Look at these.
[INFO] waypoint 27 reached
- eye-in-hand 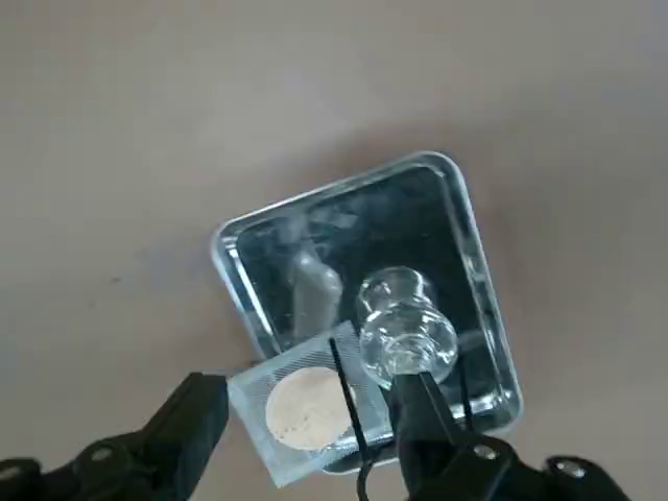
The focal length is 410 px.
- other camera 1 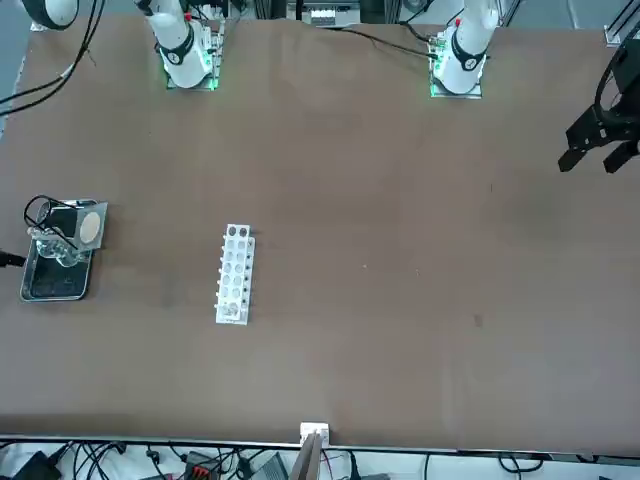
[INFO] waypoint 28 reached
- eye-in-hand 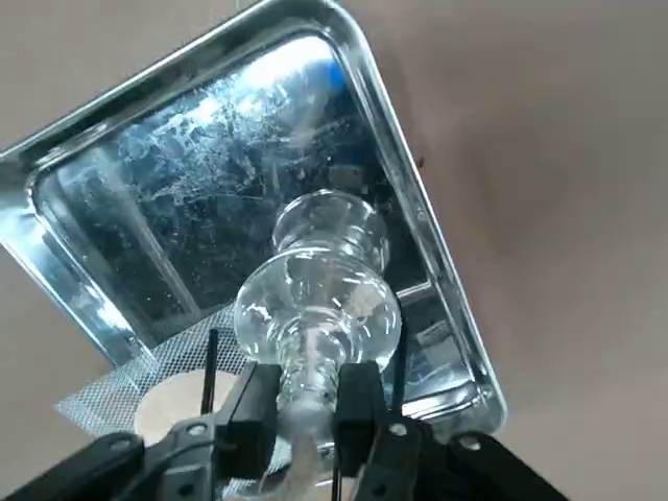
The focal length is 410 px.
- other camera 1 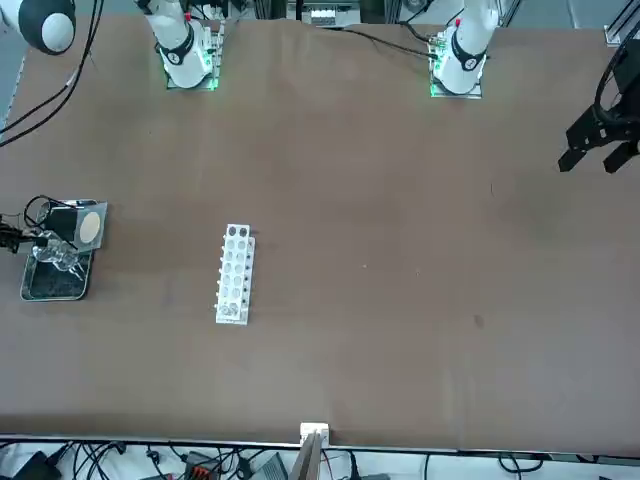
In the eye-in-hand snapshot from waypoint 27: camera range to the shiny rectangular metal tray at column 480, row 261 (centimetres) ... 31.8
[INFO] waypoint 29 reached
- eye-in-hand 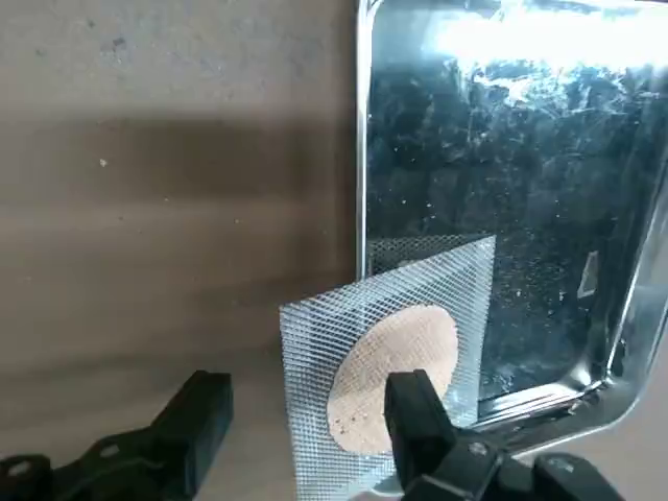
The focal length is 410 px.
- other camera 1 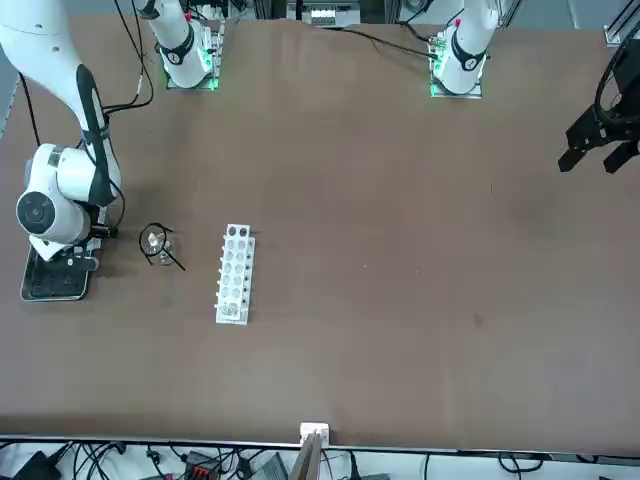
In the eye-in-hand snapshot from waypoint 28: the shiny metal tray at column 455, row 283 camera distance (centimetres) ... 19.9
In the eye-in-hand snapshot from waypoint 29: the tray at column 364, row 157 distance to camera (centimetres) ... 16.8
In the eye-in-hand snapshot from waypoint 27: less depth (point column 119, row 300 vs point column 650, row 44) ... point column 650, row 44
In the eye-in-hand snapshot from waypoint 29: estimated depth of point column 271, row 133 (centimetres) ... 16.0
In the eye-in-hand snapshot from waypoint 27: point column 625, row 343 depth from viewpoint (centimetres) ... 35.6
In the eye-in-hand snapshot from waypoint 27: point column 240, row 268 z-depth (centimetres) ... 34.6
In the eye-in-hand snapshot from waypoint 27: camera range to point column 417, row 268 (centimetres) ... 34.3
